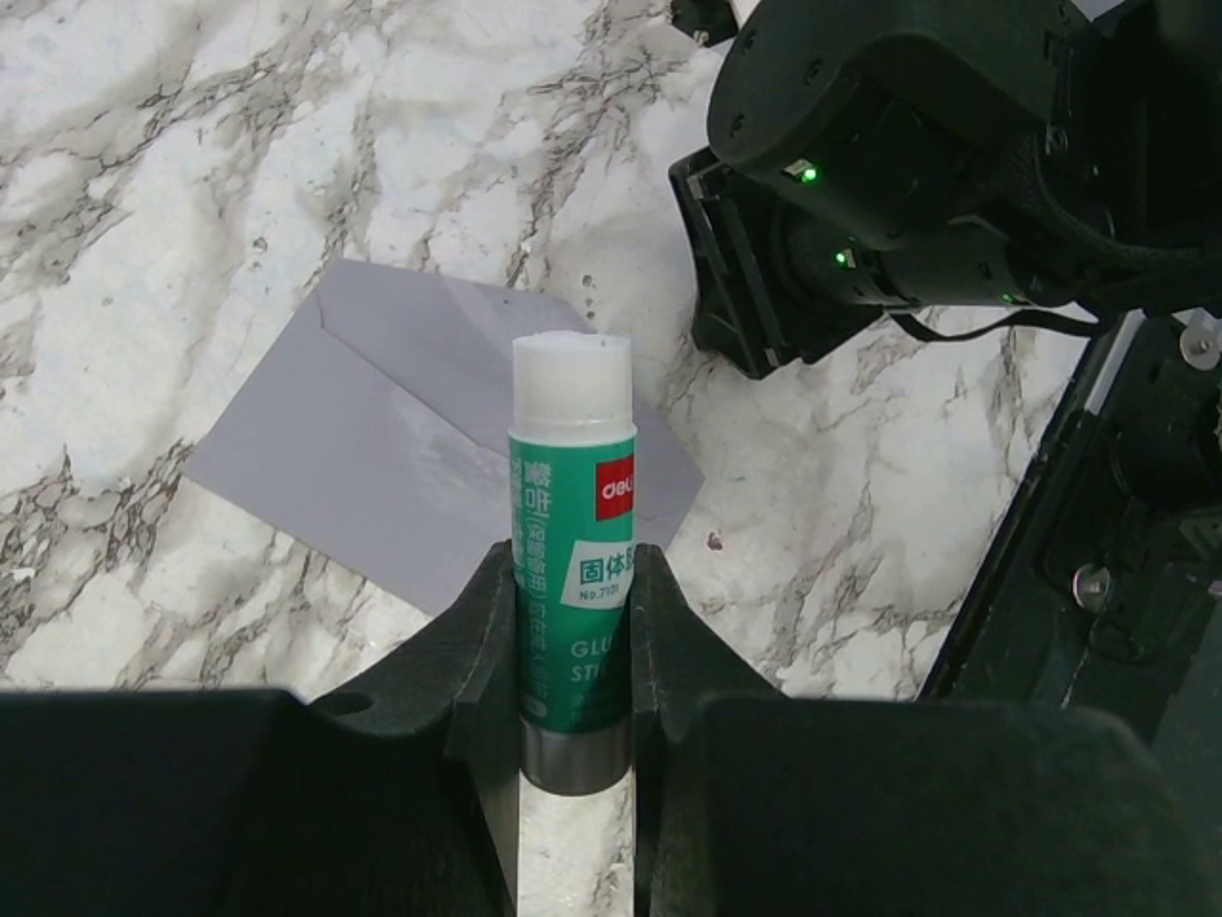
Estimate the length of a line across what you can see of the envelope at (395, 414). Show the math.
True size ≈ 15.2 cm
Opposite edges: (319, 549), (470, 283)
Apparent size = √((470 - 319)² + (549 - 283)²) = 306 px
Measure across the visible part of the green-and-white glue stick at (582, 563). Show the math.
True size ≈ 1.8 cm
Opposite edges: (516, 563), (631, 563)
Apparent size = 631 - 516 = 115 px
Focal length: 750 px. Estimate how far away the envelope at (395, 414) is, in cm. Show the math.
Distance = focal length · true size / apparent size = 750 · 15.2 / 306 = 37.3 cm
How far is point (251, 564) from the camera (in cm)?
34.7
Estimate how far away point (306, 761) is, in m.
0.032
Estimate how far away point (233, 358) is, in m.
0.362
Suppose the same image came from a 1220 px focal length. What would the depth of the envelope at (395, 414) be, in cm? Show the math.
Distance = focal length · true size / apparent size = 1220 · 15.2 / 306 = 60.6 cm
